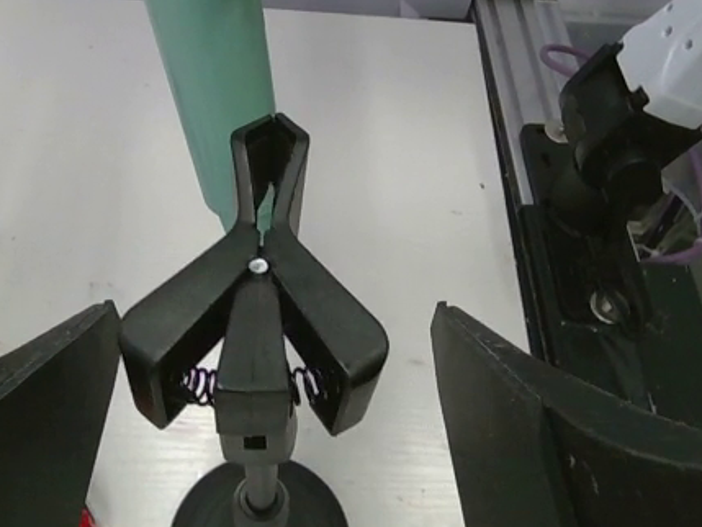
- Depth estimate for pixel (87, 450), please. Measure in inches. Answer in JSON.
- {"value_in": 5.0}
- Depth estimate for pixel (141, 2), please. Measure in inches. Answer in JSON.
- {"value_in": 25.3}
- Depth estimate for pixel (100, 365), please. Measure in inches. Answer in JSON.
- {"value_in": 5.4}
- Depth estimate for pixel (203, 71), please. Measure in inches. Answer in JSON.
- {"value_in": 7.2}
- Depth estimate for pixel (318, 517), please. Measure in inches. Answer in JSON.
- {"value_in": 15.6}
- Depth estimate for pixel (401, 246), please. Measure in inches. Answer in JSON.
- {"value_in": 20.4}
